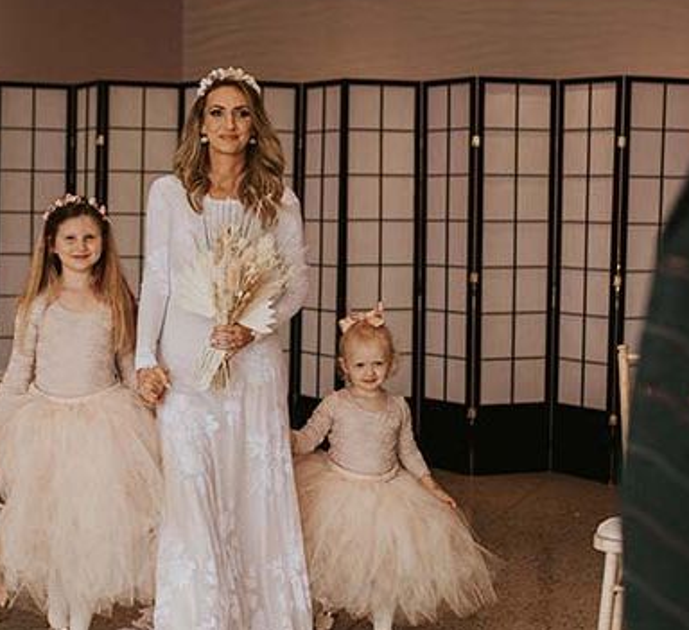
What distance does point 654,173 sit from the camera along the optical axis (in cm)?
874

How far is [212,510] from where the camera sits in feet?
14.4

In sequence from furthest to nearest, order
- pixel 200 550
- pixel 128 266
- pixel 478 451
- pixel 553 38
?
pixel 553 38
pixel 128 266
pixel 478 451
pixel 200 550

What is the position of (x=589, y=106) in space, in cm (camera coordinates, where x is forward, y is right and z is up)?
(877, 126, 107)

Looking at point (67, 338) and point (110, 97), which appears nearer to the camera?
point (67, 338)

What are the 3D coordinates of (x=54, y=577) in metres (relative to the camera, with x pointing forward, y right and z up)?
(4.38, -0.75, -0.68)

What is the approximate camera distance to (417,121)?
29.5ft

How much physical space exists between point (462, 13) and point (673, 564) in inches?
451

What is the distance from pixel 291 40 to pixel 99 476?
8788 mm

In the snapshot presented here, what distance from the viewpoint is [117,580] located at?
4.36 metres

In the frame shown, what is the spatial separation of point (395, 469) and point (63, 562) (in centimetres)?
102

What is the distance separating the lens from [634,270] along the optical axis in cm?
881

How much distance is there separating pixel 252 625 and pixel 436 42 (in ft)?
27.7

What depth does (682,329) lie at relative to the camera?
1207mm

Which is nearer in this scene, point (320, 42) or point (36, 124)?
point (36, 124)

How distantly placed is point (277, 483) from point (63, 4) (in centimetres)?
732

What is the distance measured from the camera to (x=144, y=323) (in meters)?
4.46

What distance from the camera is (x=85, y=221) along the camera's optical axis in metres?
4.71

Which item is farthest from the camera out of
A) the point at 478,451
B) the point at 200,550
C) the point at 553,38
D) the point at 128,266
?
the point at 553,38

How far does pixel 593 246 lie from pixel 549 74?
12.0 feet

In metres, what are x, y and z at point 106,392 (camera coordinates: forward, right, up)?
(4.62, -0.65, -0.21)

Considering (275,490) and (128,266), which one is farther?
(128,266)

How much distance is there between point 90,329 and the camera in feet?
15.3
